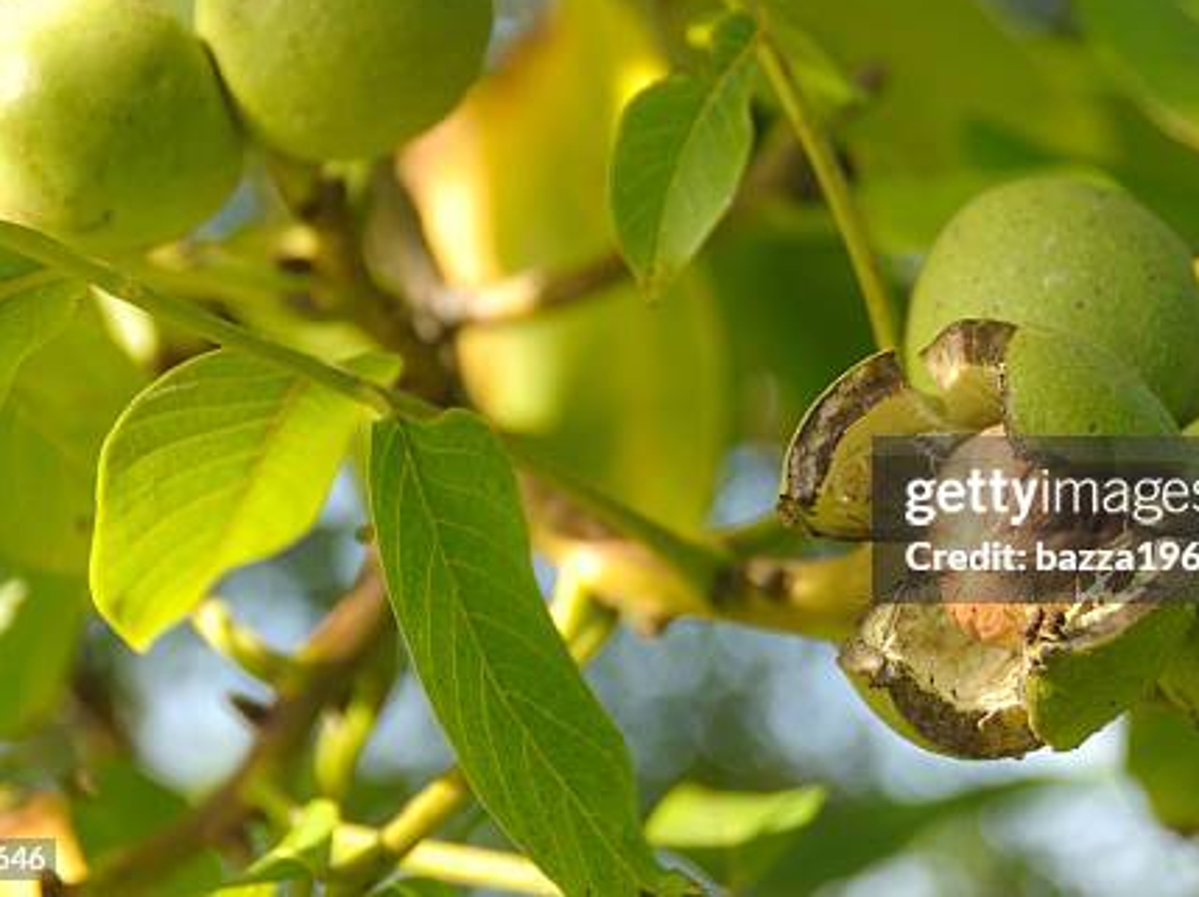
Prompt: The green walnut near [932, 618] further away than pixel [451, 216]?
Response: no

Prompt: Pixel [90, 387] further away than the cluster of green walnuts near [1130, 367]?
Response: yes

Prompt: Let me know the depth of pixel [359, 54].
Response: 53.8 centimetres

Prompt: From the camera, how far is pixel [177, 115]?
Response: 53.4 centimetres

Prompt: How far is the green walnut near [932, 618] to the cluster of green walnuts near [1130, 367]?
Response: 5.1 centimetres

